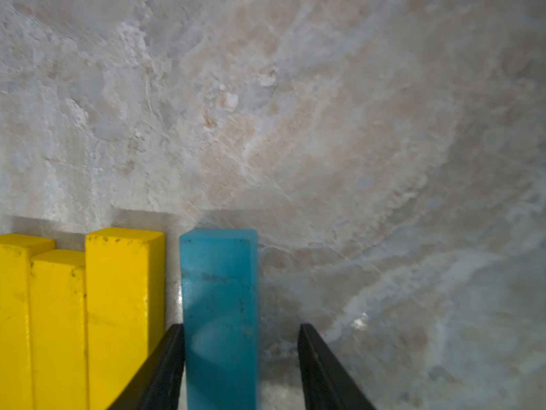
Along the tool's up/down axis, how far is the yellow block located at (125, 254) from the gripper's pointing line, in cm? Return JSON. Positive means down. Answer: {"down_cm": -3.0}
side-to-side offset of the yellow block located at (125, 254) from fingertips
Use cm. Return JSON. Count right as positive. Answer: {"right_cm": -4.9}
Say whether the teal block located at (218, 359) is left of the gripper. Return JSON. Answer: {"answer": true}
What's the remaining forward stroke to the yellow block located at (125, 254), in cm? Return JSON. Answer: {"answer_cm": 1.2}
